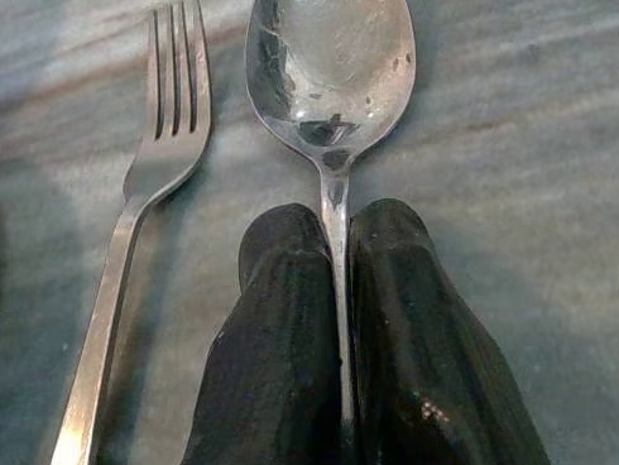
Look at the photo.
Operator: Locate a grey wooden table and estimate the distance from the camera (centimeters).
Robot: (547, 116), 9.9 centimeters
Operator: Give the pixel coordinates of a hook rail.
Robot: The camera can't see the hook rail from here.
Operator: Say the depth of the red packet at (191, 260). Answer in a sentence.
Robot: There isn't a red packet in this view.
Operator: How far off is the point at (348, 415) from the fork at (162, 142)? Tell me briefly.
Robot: About 8.2 centimeters apart.
